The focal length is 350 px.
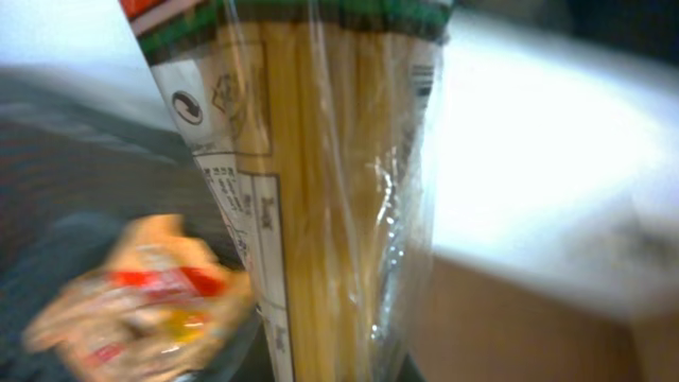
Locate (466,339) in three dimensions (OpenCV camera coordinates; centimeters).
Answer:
(21.3, 24.5, 56.2)

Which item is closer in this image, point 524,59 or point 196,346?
point 524,59

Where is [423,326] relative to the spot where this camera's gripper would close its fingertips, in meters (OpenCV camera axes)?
(0.144, 0.189, 0.468)

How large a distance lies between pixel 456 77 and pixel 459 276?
15.29 inches

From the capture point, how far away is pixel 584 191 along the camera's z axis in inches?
17.72

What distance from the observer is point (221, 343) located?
0.469m

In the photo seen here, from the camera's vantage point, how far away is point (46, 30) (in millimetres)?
464

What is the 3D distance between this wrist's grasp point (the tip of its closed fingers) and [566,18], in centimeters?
34.1

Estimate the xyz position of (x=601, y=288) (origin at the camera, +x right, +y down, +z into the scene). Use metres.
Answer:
(0.487, 0.181, 0.626)

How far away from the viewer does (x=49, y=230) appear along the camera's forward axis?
1.723 ft

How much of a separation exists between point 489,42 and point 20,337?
657mm

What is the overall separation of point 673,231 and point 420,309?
14.43 inches

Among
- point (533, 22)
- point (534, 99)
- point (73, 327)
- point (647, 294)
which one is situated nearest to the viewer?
point (533, 22)

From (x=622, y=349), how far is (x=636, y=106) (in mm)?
483

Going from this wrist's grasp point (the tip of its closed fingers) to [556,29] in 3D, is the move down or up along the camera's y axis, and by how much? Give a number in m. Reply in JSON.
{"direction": "up", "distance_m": 0.180}

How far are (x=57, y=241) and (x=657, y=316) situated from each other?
98.6 centimetres

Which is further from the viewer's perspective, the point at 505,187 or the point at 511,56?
the point at 505,187

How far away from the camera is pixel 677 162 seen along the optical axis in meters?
0.382

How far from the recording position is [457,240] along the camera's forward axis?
2.042 ft

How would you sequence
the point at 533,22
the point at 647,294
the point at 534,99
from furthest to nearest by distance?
the point at 647,294
the point at 534,99
the point at 533,22

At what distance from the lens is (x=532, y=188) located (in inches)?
18.48

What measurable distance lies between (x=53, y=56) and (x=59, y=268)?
31.0 cm

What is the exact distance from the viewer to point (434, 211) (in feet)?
1.868

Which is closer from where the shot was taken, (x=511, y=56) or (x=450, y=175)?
(x=511, y=56)

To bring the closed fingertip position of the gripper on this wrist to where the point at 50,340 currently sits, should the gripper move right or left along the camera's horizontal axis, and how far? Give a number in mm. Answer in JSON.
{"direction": "left", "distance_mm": 368}

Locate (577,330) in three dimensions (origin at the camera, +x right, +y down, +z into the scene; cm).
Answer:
(42.6, 24.9, 60.1)

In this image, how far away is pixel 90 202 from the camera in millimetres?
552
